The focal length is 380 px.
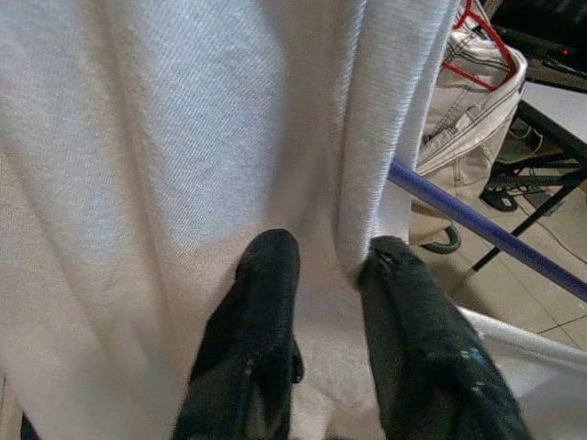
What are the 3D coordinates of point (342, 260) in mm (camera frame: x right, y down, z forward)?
(12, 10, 95)

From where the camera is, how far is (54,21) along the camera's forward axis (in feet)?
0.25

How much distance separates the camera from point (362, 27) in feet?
0.22

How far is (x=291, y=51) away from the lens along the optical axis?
0.08 meters

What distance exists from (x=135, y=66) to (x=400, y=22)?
2.02 inches

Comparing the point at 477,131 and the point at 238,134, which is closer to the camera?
the point at 238,134

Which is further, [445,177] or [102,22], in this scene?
[445,177]

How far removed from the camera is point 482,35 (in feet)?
1.86

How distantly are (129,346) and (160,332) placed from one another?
0.02 m

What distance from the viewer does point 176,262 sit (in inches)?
4.21

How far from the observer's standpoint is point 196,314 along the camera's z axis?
0.12 meters

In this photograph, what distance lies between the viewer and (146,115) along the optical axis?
0.262 ft

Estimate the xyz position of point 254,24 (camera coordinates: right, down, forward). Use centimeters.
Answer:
(-0.8, -4.0, 7.6)

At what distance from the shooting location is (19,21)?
7.8 cm

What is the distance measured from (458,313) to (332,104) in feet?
0.15

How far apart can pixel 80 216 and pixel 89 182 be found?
0.01 meters

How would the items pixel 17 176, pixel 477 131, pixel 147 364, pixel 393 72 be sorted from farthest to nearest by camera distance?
1. pixel 477 131
2. pixel 147 364
3. pixel 17 176
4. pixel 393 72

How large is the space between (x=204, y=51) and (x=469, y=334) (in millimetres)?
72

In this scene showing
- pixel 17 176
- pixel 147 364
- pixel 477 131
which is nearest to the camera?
pixel 17 176

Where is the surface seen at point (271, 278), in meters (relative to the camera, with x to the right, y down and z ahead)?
(-0.004, 0.012, 0.074)

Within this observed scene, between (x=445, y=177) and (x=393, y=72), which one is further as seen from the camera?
(x=445, y=177)

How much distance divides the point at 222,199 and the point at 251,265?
0.088 ft

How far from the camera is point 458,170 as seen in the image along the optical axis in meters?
0.67
